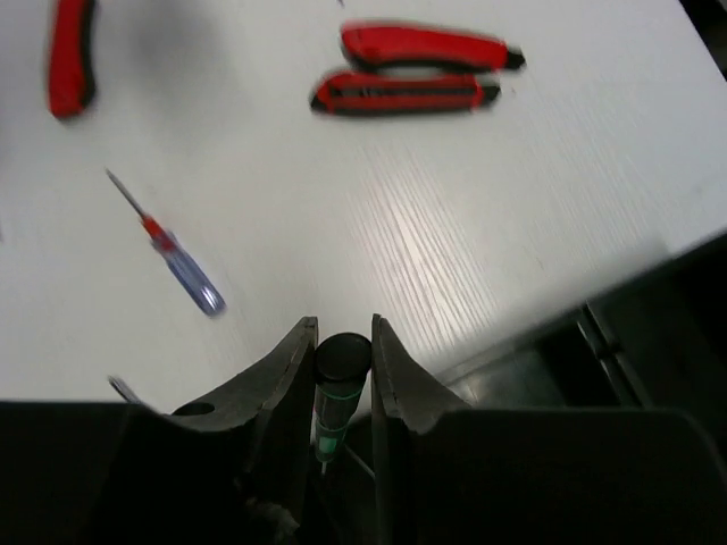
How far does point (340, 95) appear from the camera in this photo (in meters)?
0.378

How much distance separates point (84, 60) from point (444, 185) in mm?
343

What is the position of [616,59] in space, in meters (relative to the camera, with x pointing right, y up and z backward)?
(0.220, 0.192, -0.384)

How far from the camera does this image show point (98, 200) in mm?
397

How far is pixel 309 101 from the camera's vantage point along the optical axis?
1.289 feet

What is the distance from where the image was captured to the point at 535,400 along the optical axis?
35.6 centimetres

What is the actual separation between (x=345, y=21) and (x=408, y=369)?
15.67 inches

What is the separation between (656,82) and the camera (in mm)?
379

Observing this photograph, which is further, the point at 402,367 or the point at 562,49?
the point at 562,49

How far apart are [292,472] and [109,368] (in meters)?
0.343

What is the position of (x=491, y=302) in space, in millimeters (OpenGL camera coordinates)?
(105, -19, -368)

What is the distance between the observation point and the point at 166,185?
0.395 m

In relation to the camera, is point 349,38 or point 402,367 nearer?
point 402,367

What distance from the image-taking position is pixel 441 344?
36.6 centimetres

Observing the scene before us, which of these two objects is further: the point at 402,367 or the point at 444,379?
the point at 444,379

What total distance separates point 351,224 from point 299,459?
11.16 inches

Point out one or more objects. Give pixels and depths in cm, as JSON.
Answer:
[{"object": "green screwdriver", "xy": [334, 409], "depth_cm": 15.1}]

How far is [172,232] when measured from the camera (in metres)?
0.389
